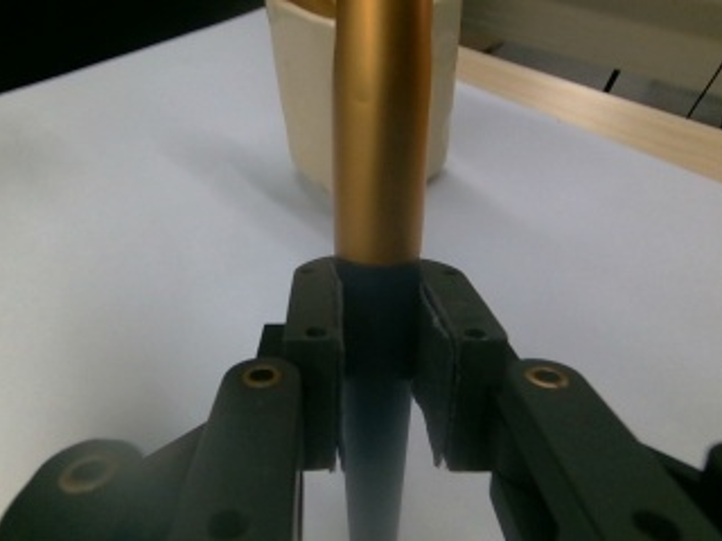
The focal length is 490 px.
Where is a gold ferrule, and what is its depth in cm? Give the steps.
Position in the image: (382, 28)
Opposite edges: (335, 131), (427, 133)
Size in the image = sqrt((427 - 335)^2 + (133 - 131)^2) = 92 px
Physical size ≈ 1.4 cm
Depth = focal length * physical size / size in the image = 490 * 1.4 / 92 = 7.5 cm
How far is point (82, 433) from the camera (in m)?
0.204
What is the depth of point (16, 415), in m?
0.213
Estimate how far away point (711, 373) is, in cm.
19.9
